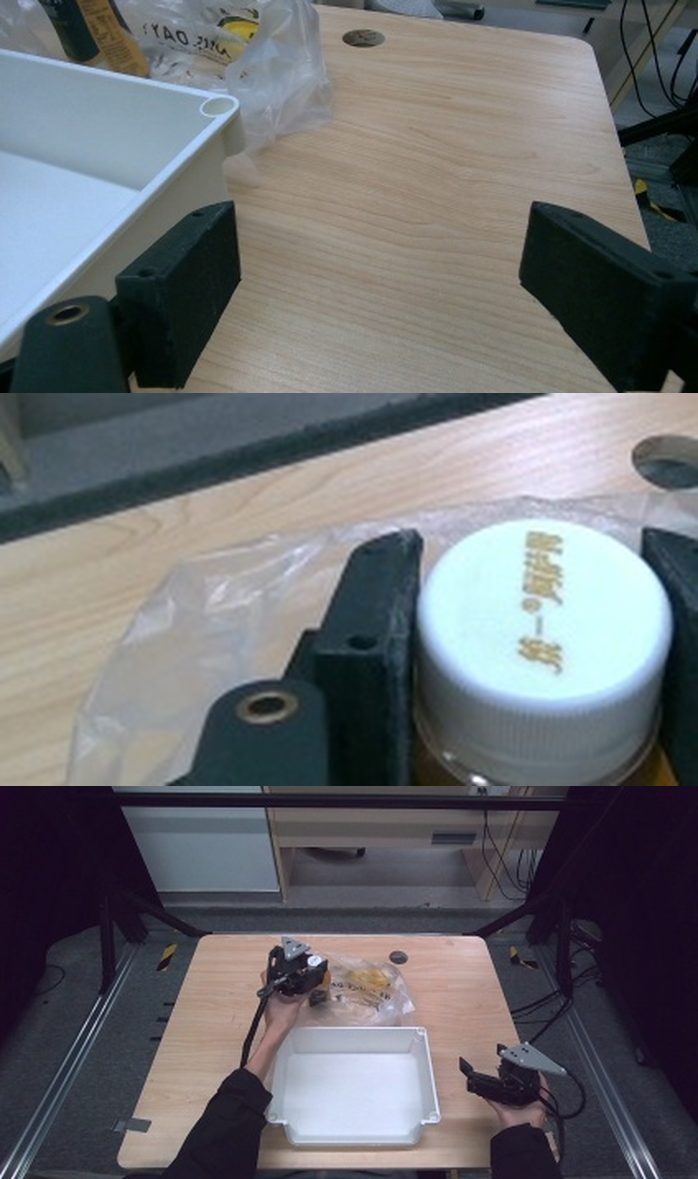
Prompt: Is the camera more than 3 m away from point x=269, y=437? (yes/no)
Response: No

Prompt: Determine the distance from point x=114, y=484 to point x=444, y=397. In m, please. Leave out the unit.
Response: 0.65

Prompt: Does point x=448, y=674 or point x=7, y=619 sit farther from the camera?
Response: point x=7, y=619

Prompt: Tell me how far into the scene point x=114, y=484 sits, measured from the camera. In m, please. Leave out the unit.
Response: 1.36

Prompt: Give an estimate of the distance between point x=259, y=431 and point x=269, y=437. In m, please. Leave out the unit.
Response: 0.03

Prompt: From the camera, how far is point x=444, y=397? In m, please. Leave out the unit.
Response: 1.45

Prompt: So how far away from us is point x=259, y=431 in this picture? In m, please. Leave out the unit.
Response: 1.43

